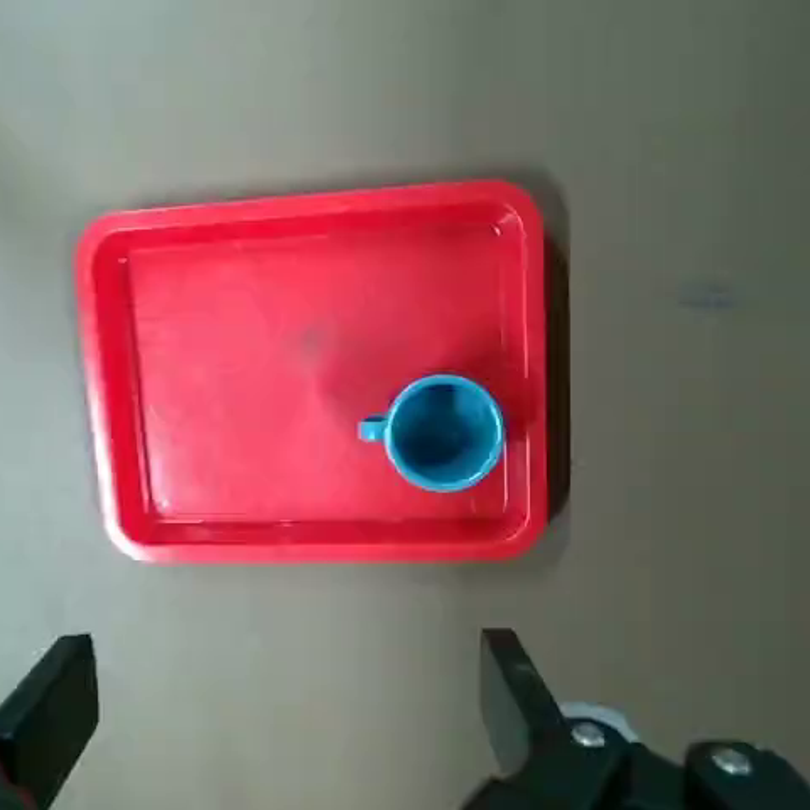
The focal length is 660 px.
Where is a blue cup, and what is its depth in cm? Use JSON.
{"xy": [446, 434], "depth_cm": 48.8}
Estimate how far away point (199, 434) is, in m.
0.516
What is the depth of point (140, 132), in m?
0.487
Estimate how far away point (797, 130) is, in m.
0.432
